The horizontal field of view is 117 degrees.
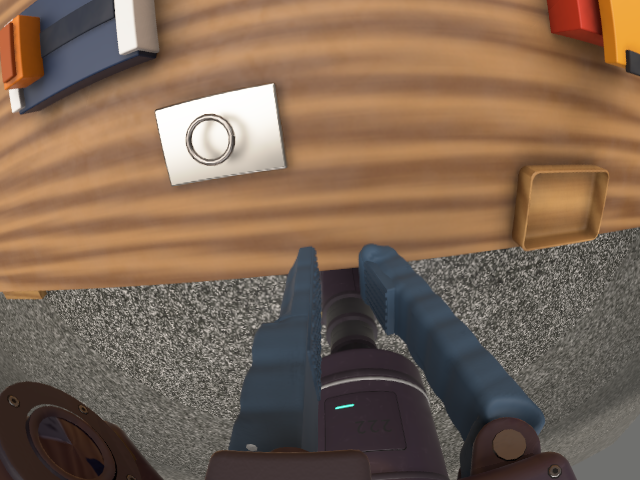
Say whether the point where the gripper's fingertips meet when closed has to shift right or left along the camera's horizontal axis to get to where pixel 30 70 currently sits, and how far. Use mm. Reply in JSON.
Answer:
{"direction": "left", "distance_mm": 278}

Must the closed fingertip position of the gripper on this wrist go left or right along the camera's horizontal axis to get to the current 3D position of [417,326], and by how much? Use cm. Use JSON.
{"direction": "right", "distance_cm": 4.3}

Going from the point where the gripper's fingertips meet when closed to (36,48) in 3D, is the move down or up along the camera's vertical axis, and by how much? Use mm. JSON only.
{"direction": "up", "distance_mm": 209}

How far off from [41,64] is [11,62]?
3.7 cm

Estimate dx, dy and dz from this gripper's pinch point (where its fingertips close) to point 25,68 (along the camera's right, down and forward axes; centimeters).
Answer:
(-27.8, -18.2, -3.2)

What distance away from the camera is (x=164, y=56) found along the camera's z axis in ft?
0.772

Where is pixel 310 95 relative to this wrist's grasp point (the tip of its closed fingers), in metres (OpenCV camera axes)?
(-0.008, -0.146, 0.054)

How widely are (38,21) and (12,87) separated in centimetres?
7.3

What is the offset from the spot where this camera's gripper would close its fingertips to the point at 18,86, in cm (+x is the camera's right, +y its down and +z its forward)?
(-30.4, -17.5, -1.8)

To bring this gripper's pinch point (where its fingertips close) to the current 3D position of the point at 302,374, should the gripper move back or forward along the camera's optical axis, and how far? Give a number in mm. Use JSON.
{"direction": "back", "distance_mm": 102}

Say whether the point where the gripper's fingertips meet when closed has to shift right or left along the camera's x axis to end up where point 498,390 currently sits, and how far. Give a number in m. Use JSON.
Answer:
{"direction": "right", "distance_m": 0.059}

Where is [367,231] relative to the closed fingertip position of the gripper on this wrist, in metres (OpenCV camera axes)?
(0.048, -0.028, 0.110)

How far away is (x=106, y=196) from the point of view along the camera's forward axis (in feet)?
0.968

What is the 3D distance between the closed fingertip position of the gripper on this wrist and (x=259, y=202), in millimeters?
126

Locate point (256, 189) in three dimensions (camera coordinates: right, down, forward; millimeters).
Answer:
(-61, -48, 295)

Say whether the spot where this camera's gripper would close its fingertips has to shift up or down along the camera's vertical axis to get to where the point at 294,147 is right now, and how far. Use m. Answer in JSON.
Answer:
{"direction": "up", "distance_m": 0.103}

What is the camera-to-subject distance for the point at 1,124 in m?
0.245

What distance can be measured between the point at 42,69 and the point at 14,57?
3.7 centimetres

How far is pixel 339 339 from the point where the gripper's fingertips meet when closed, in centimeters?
59.2

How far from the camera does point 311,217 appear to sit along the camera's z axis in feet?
1.007
